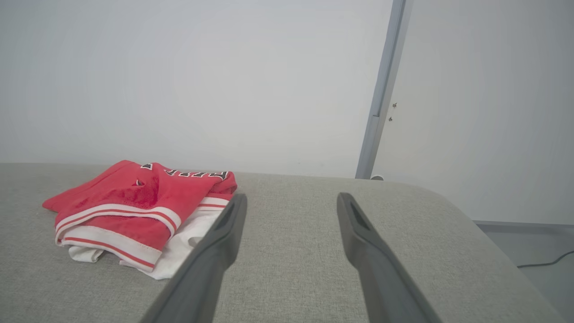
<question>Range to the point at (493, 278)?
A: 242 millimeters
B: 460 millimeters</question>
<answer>A: 242 millimeters</answer>
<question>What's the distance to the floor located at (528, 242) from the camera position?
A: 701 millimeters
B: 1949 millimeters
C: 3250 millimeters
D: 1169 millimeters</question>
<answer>A: 701 millimeters</answer>
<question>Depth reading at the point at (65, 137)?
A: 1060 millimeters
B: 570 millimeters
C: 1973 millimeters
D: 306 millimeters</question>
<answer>B: 570 millimeters</answer>
